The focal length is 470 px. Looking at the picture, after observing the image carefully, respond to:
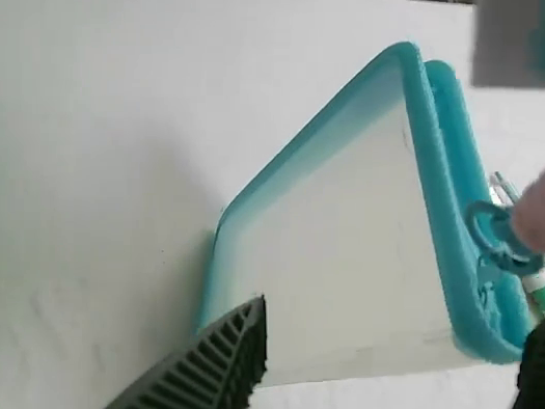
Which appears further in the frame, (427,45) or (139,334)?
(427,45)

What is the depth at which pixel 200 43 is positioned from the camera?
407mm

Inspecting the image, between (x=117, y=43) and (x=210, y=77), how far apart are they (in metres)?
0.082

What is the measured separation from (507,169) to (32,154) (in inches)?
14.59

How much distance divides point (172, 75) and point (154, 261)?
0.519 ft

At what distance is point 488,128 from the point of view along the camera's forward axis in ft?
1.307

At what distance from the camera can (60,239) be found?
1.079 feet

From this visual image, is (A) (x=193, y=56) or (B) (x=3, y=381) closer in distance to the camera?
(B) (x=3, y=381)

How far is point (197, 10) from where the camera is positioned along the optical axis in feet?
1.378

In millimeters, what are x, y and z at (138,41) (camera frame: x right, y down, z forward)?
(-112, -137, 401)

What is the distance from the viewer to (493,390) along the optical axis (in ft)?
1.027

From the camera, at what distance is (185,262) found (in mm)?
330

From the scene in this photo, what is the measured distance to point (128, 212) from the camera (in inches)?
13.41

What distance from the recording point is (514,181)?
0.379 metres

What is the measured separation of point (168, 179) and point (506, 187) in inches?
10.36

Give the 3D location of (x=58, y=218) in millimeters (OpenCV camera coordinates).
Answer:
(-149, 10, 334)

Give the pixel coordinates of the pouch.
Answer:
(341, 243)
